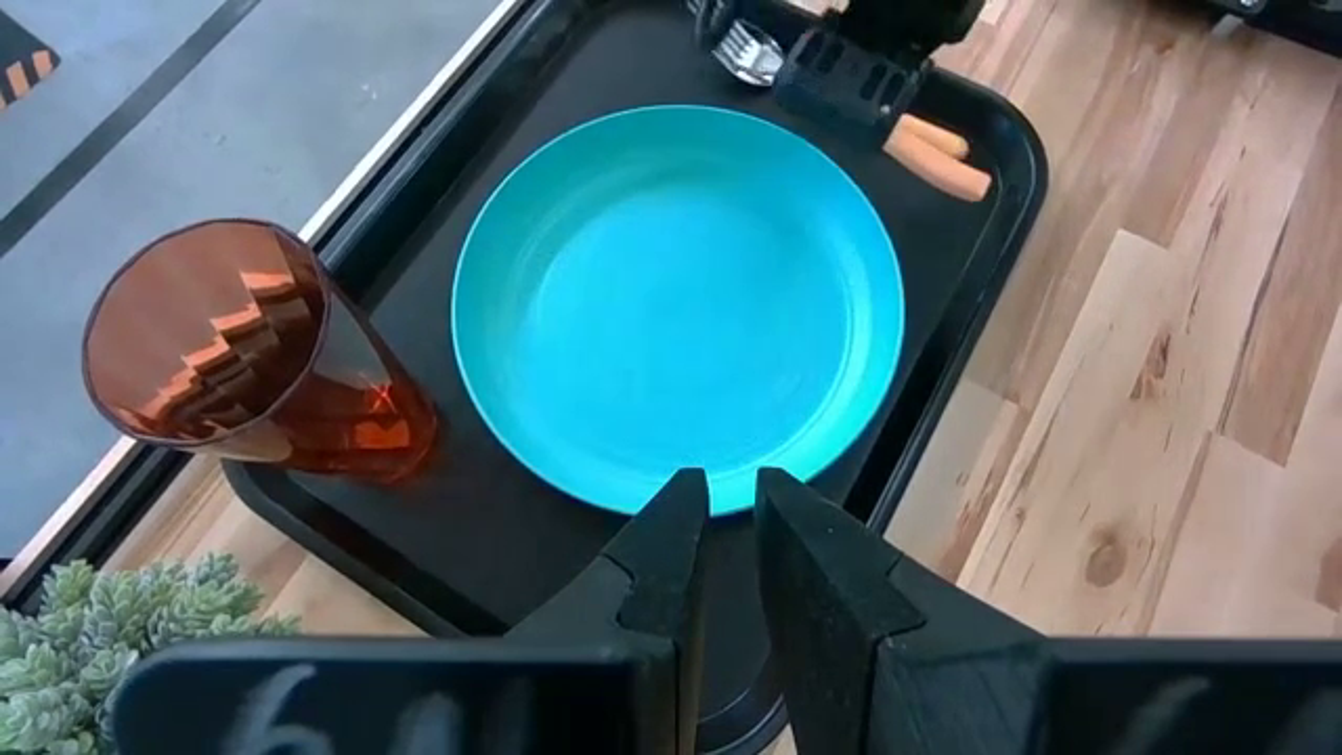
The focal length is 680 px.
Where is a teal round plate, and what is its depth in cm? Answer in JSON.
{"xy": [678, 294], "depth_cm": 41.5}
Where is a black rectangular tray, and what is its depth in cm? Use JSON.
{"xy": [468, 544], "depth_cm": 37.1}
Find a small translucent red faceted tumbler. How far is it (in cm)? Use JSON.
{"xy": [240, 365], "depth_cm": 29.7}
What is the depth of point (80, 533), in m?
0.359
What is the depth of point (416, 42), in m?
1.617
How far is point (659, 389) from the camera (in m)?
0.395
